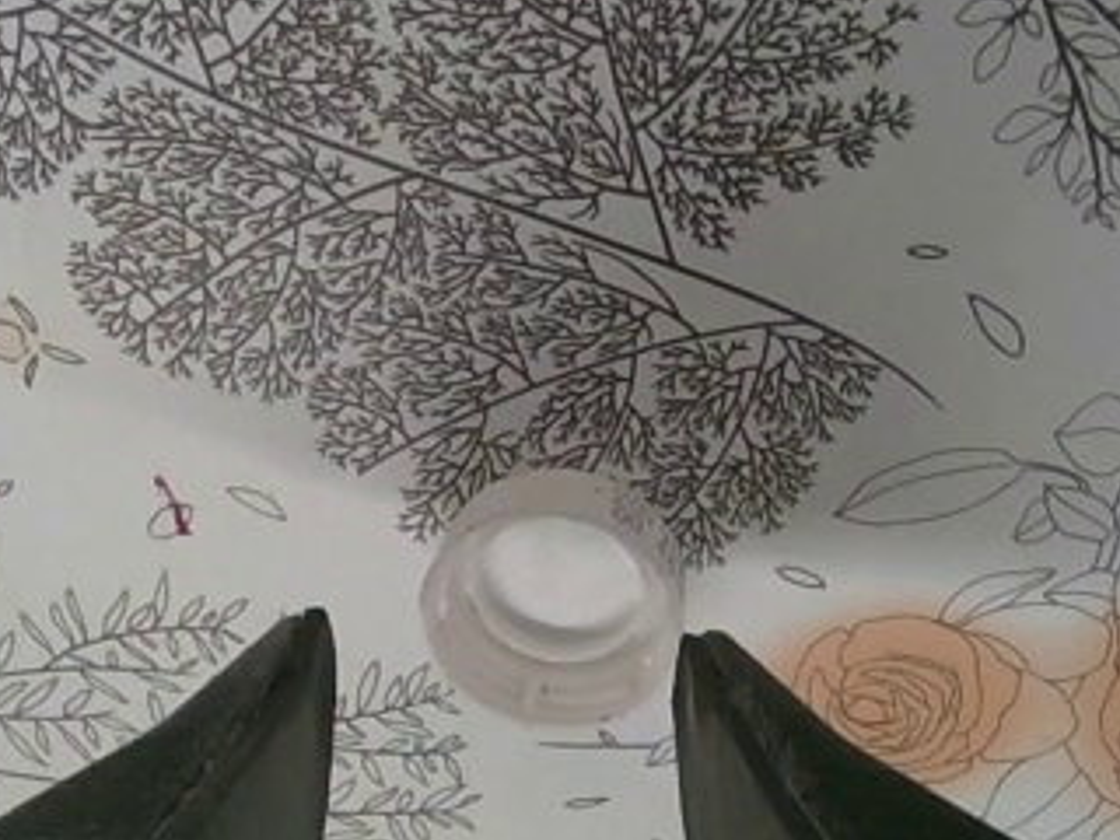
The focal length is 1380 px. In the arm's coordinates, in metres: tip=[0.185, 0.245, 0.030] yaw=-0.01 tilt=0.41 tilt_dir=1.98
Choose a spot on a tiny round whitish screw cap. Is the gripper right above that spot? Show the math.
Tiny round whitish screw cap: at (554, 582)
Going straight down, the gripper lands at: (534, 551)
Error right in the picture ≈ 0.003 m
Error up in the picture ≈ -0.004 m
Picture right, in the arm's axes = (cos(yaw), sin(yaw)) = (cos(-0.01), sin(-0.01)) = (1.000, -0.010)
Picture up, in the arm's axes = (-sin(yaw), cos(yaw)) = (0.010, 1.000)
Move = error right · picture right + error up · picture up = 0.003 · (1.000, -0.010) + (-0.004) · (0.010, 1.000) = (0.003, -0.004) m
New position = tip + move = (0.185, 0.245) + (0.003, -0.004) = (0.188, 0.241) m
Distance to move = √(0.003² + (-0.004)²) = 0.005 m
Lined up (within 0.02 m)? 0.005 < 0.02, so yes
